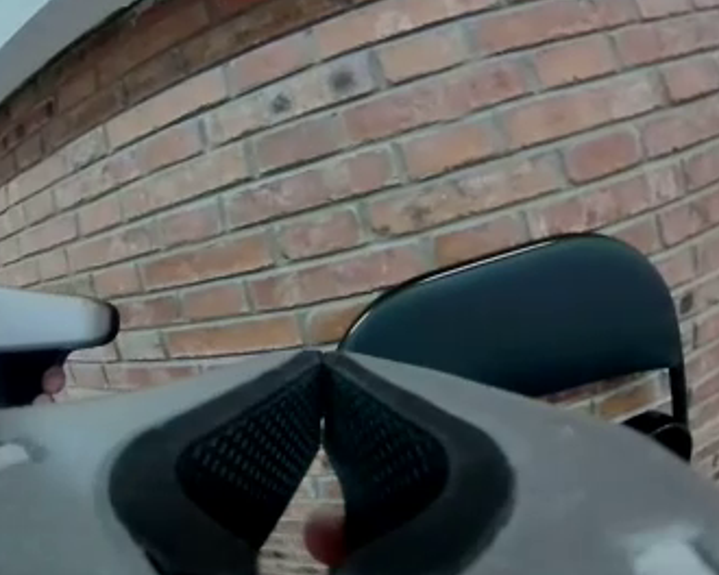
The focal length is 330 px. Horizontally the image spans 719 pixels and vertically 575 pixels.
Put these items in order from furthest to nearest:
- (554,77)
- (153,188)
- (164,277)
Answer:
(164,277), (153,188), (554,77)

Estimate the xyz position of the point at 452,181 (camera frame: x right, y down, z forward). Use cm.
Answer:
(11.0, -11.8, 36.8)

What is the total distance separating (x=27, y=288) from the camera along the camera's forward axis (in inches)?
20.83

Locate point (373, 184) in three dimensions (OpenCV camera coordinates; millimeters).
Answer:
(18, -120, 378)

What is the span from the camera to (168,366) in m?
0.512

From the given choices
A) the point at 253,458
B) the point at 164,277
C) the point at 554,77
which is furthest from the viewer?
the point at 164,277

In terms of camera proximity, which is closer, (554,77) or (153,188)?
(554,77)

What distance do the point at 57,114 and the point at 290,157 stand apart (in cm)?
47.2

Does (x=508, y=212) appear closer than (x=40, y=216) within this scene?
Yes

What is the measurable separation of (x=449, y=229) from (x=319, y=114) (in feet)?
0.692

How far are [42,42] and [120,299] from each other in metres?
0.438

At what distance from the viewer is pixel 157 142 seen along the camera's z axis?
1.281 feet

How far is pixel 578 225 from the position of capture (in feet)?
1.208

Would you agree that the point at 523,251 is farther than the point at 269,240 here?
No

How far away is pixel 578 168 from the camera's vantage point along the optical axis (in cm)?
34.6

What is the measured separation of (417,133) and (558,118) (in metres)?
0.173

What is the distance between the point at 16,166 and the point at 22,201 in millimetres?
77

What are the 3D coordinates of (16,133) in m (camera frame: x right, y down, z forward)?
(-0.700, -0.261, 0.417)

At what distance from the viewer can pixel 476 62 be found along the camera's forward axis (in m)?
0.318

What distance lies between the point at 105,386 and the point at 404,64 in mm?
759

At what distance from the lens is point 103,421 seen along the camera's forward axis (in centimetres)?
5.5

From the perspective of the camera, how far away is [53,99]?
384mm

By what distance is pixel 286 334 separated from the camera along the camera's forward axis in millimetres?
457
